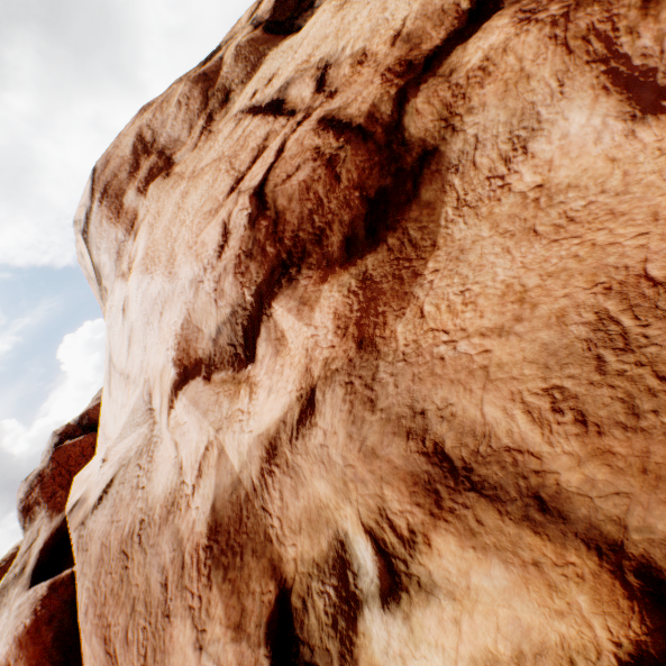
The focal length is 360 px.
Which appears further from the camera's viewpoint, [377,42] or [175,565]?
[377,42]

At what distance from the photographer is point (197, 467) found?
3.33 meters

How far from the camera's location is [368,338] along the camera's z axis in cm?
252

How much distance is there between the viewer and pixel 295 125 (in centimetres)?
426

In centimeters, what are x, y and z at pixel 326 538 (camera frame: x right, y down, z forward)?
(-4, 135, 237)

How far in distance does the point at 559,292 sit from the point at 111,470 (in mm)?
5158

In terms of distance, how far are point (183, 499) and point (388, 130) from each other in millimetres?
3885

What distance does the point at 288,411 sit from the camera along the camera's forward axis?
2.59m

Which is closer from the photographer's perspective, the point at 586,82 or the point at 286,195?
the point at 586,82

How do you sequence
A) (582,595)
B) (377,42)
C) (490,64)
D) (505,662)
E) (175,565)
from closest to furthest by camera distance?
1. (582,595)
2. (505,662)
3. (490,64)
4. (175,565)
5. (377,42)

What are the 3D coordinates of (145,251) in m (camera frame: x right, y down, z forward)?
(-3.18, -1.39, 6.18)

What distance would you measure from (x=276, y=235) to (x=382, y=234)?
3.46 feet

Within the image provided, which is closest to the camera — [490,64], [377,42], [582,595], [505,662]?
[582,595]

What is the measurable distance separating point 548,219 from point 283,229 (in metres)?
2.22

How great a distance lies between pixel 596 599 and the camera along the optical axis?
1.44 meters

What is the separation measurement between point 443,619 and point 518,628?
0.38m

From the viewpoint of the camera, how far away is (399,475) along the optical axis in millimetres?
1896

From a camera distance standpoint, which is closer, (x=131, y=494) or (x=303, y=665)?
(x=303, y=665)

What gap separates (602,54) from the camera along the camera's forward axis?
240 cm

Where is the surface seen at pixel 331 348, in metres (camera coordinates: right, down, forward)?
(-0.01, 0.12, 2.65)

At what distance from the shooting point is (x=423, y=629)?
6.24 ft

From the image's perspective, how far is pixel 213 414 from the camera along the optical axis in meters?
3.35

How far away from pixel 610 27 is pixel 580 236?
1.63 meters
